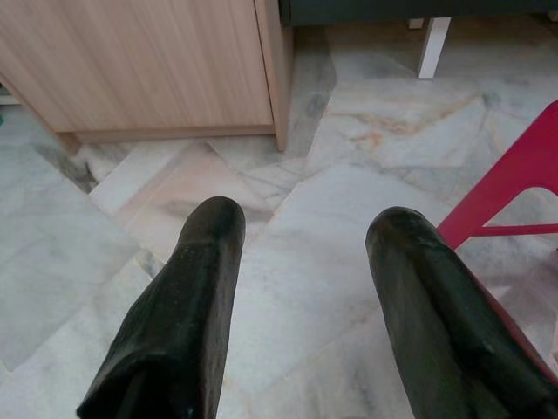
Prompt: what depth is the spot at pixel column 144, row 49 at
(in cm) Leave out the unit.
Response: 66.0

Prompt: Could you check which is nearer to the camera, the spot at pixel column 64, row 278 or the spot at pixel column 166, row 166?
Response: spot at pixel column 64, row 278

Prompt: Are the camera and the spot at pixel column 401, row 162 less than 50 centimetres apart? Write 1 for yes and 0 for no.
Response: 0

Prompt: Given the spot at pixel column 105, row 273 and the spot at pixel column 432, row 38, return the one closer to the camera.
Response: spot at pixel column 105, row 273

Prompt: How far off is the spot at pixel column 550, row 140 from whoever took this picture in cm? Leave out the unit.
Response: 29.9

